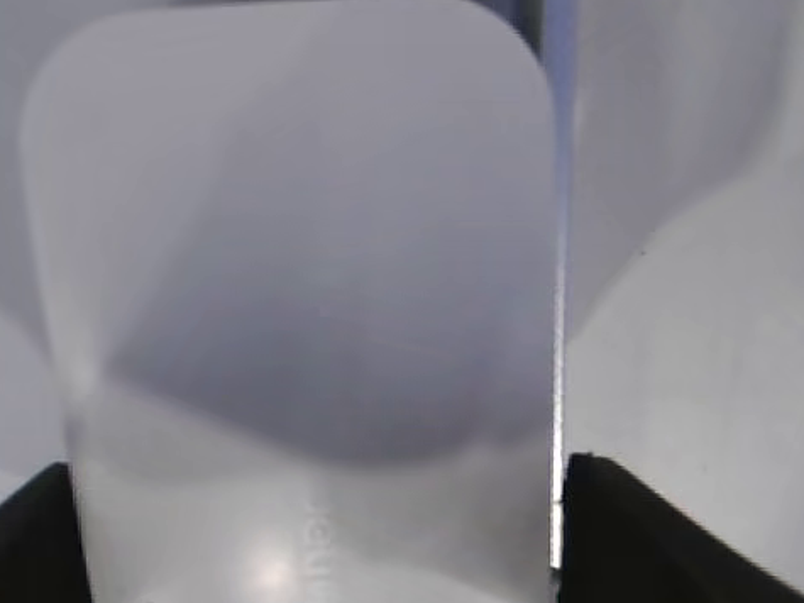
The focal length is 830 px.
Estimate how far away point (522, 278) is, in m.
0.10
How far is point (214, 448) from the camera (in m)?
0.11
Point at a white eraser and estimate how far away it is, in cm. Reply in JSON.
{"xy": [298, 351], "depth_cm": 10.3}
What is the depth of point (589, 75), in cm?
13.7
